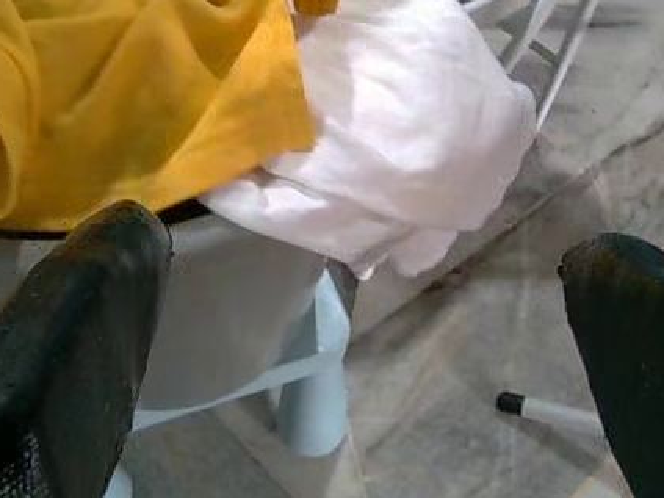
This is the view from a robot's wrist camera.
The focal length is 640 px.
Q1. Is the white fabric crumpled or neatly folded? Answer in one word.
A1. Crumpled.

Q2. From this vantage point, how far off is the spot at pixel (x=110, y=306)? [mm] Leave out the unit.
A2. 76

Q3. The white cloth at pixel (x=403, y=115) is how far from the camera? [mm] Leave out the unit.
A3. 257

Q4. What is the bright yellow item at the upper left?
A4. It is a piece of yellow fabric, possibly a garment.

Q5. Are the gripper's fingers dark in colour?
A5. Yes, both of the gripper's fingers are dark.

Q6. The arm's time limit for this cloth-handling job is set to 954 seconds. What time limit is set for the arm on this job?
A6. The time limit is set to 954 seconds.

